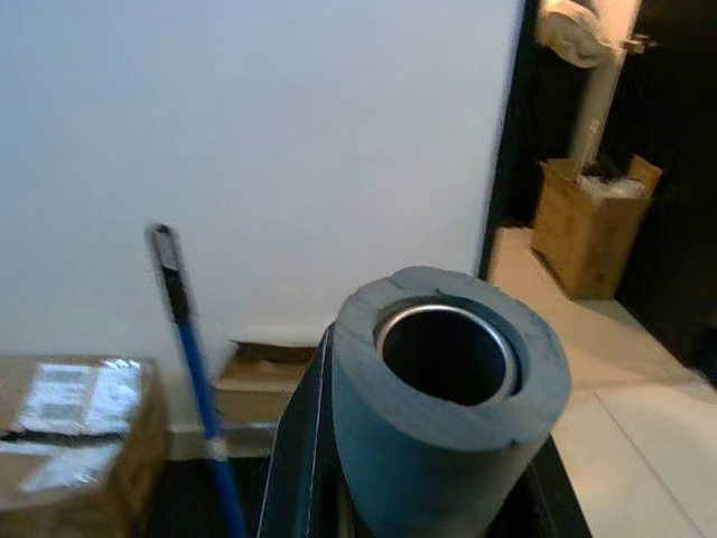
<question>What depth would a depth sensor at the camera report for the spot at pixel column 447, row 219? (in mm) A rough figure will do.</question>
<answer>832</answer>
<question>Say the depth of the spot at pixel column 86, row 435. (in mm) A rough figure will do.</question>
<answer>797</answer>
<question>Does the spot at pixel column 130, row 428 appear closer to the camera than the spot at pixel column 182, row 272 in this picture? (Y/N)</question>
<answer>N.</answer>
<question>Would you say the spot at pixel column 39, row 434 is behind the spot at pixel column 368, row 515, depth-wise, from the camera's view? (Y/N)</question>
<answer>Y.</answer>
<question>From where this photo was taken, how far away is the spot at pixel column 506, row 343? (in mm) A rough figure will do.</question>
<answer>63</answer>
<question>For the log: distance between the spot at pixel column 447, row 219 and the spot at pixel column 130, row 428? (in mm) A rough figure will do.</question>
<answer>678</answer>
